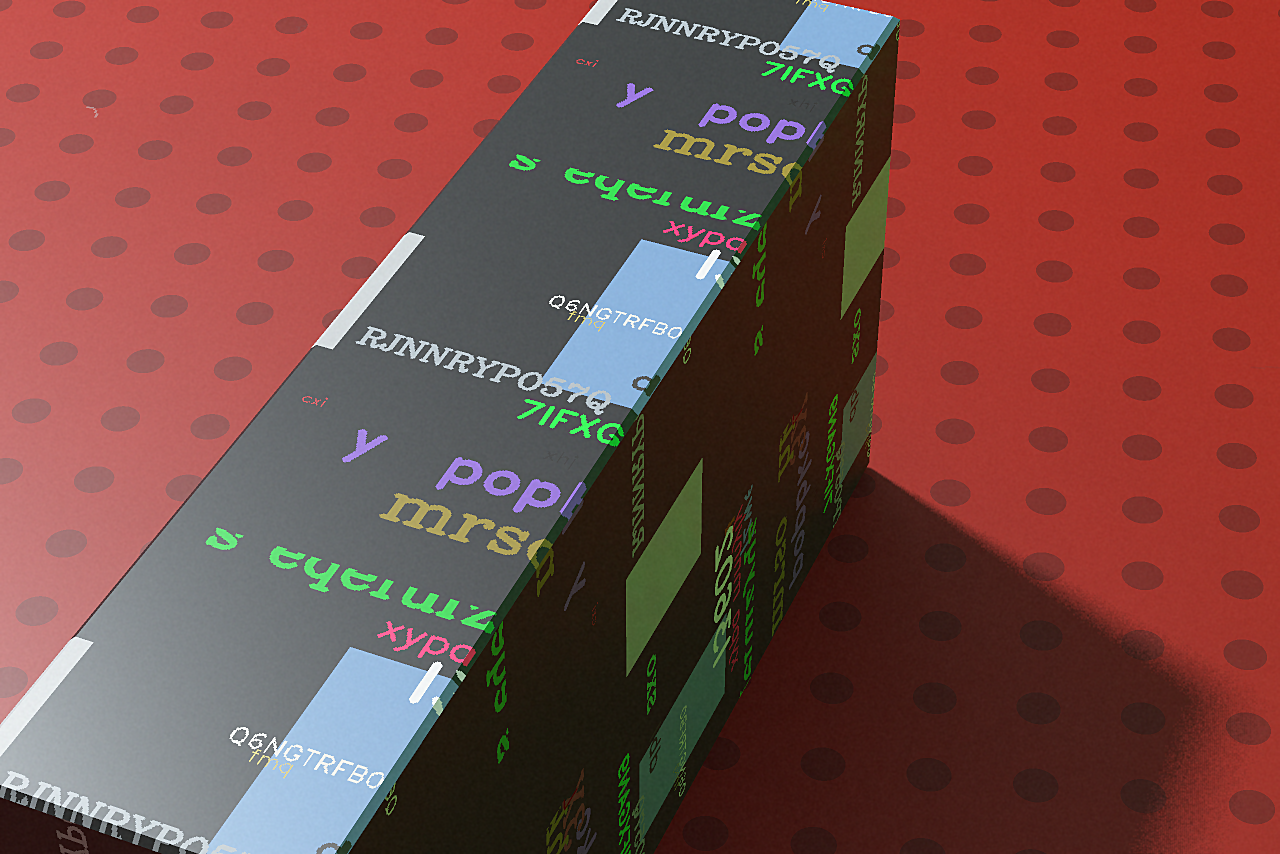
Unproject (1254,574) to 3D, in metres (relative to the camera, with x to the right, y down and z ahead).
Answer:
(0.092, 0.022, 0.409)

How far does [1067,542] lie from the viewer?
1.360ft

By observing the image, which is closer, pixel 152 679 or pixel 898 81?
pixel 152 679

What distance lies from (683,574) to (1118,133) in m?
0.187

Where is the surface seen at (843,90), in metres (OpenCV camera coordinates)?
(0.027, -0.044, 0.360)

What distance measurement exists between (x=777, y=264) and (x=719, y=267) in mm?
20

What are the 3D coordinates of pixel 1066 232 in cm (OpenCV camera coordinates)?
(7.4, -3.4, 47.5)

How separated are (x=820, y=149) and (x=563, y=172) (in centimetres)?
3.4

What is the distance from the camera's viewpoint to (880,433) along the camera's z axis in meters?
0.434

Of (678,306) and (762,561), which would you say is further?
(762,561)

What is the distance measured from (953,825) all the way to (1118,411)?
0.308 ft

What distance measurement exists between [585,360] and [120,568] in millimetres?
122

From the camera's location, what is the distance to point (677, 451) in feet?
1.079

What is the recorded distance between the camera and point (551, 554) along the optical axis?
0.968 ft

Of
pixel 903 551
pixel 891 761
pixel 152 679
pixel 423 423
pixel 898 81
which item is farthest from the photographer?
pixel 898 81

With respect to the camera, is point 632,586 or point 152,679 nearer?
point 152,679

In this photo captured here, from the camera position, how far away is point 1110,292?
46.2 cm

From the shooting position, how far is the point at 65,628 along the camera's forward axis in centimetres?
40.1

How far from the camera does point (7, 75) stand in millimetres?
513

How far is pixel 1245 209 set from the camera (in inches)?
18.88

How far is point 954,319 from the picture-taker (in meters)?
0.456

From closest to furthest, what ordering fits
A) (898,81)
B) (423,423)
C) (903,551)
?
(423,423) → (903,551) → (898,81)
